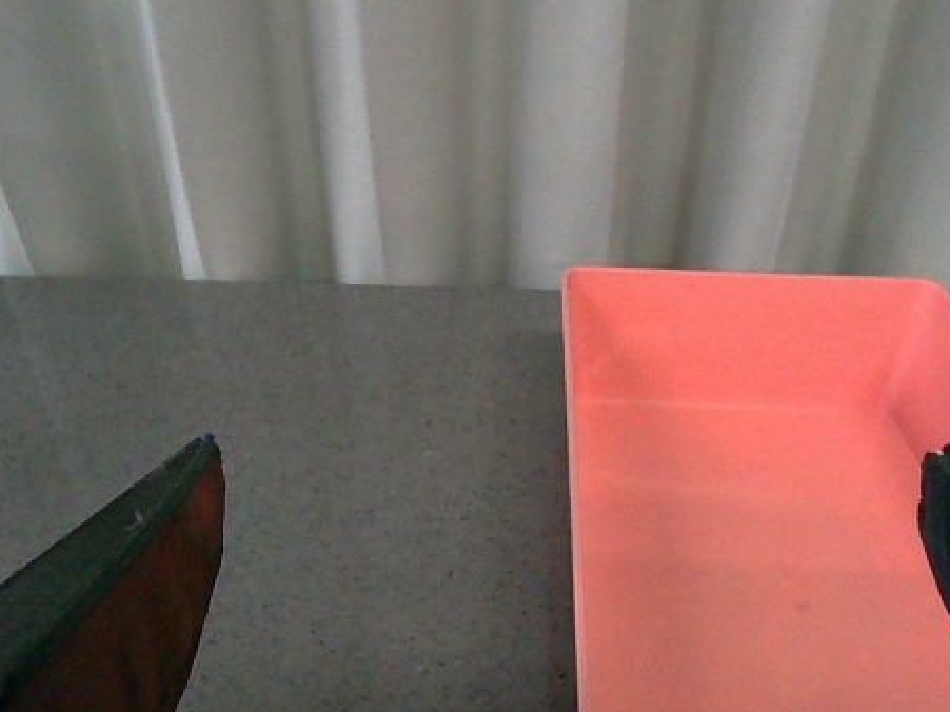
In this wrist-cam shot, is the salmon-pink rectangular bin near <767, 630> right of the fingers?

yes

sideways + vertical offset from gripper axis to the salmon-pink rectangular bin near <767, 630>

right 13.5 centimetres, then down 30.3 centimetres

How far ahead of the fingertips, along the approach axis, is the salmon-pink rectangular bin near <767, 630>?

20.5 centimetres

